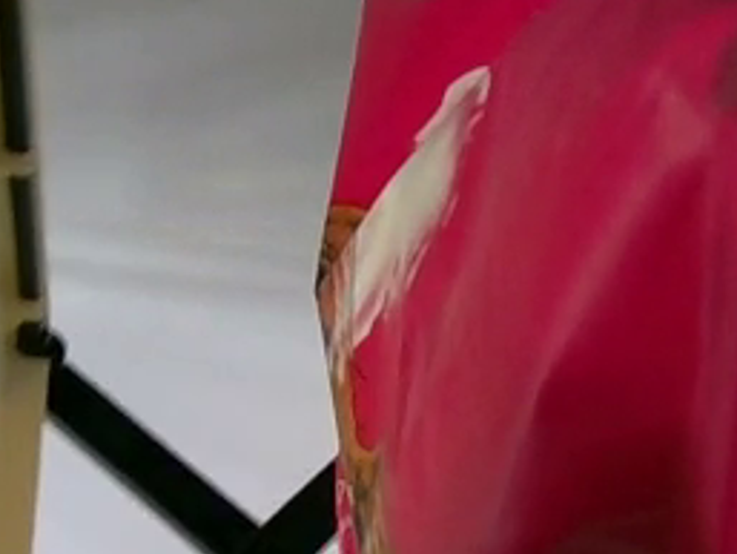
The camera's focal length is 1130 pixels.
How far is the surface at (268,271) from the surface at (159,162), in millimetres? 92 millimetres
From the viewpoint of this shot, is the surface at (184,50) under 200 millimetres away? No
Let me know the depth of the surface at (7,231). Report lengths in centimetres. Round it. 47 centimetres
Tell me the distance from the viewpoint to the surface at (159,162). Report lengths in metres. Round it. 0.58 metres
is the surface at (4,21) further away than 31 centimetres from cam Yes
